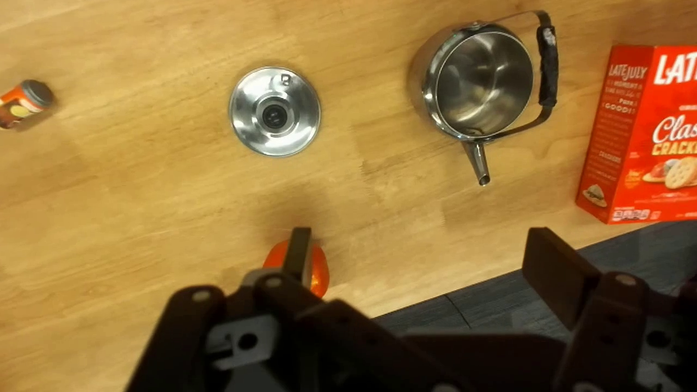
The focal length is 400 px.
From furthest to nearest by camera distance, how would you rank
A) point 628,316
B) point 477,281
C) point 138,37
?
point 477,281
point 138,37
point 628,316

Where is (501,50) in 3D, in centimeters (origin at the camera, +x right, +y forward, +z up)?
(15.1, 39.8, 14.7)

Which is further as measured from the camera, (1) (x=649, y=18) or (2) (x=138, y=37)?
(1) (x=649, y=18)

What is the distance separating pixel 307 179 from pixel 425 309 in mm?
1245

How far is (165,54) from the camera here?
0.394m

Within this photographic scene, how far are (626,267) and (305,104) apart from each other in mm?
1763

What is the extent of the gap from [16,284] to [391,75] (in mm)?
500

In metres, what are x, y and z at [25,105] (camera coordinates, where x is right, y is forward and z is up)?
(-0.305, 0.376, 0.087)

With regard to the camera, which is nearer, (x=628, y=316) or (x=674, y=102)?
(x=628, y=316)

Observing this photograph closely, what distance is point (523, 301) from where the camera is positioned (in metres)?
1.637

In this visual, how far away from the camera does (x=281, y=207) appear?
478 mm

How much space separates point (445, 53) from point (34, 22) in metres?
0.381

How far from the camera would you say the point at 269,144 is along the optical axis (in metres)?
0.429

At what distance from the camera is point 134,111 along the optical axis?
1.354ft

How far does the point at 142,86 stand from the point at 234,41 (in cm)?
10.5

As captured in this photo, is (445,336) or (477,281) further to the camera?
(477,281)

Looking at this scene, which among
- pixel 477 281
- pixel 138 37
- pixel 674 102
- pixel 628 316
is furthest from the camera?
pixel 477 281

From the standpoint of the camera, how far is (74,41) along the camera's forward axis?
0.381 metres

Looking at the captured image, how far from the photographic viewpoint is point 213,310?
10.0 cm

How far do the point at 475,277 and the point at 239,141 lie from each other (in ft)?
1.179

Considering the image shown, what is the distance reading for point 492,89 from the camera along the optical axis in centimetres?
44.1

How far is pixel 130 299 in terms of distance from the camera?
500 mm

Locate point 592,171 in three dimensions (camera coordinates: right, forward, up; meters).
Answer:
(0.295, 0.487, 0.033)
